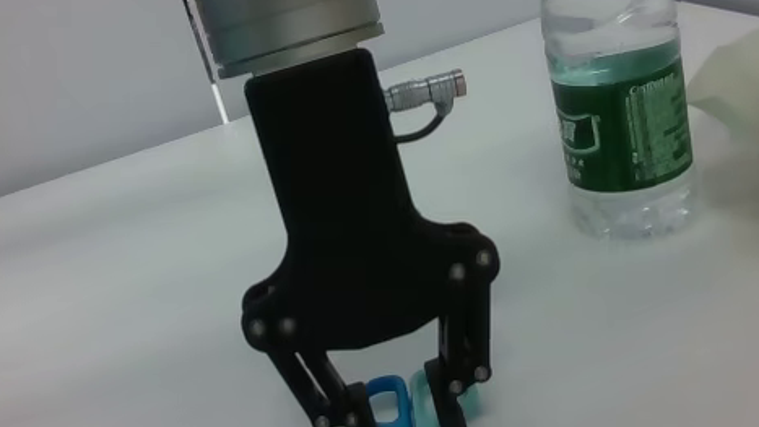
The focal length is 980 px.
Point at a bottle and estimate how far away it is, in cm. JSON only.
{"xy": [608, 5], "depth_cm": 42.7}
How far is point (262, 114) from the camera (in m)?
0.294
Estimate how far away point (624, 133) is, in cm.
44.3
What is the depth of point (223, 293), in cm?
52.7
